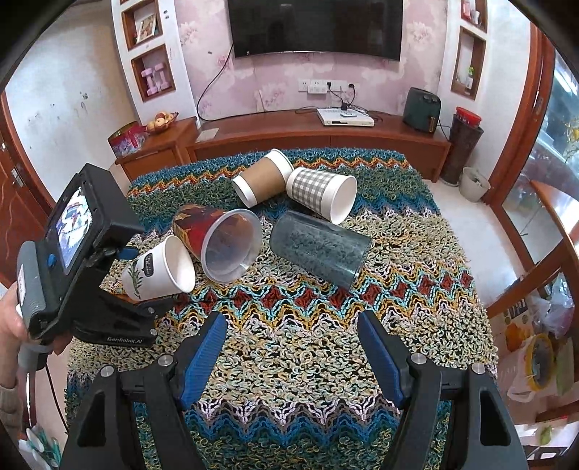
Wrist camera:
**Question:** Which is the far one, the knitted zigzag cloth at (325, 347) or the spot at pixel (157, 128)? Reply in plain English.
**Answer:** Seen from the camera, of the knitted zigzag cloth at (325, 347) and the spot at pixel (157, 128) the further one is the spot at pixel (157, 128).

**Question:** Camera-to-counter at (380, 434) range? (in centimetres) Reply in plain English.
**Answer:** The camera is separated from the counter at (380, 434) by 16.0 centimetres.

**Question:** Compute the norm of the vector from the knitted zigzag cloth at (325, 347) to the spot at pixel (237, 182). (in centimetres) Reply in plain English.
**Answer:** Straight-line distance, the knitted zigzag cloth at (325, 347) to the spot at pixel (237, 182): 24.9 centimetres.

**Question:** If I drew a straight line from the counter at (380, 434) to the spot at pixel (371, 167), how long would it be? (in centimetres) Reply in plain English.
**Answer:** Between the counter at (380, 434) and the spot at pixel (371, 167), the distance is 43.9 centimetres.

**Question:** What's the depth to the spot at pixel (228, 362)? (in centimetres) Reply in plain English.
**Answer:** The camera sees the spot at pixel (228, 362) at a depth of 22.0 centimetres.

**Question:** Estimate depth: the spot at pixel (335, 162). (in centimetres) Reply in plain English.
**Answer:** From the viewpoint of this photo, the spot at pixel (335, 162) is 41.5 centimetres away.

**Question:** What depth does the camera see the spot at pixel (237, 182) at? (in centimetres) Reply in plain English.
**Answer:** The distance from the camera to the spot at pixel (237, 182) is 30.6 centimetres.

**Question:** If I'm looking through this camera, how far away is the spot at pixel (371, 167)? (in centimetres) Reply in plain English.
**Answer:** From the viewpoint of this photo, the spot at pixel (371, 167) is 40.3 centimetres away.

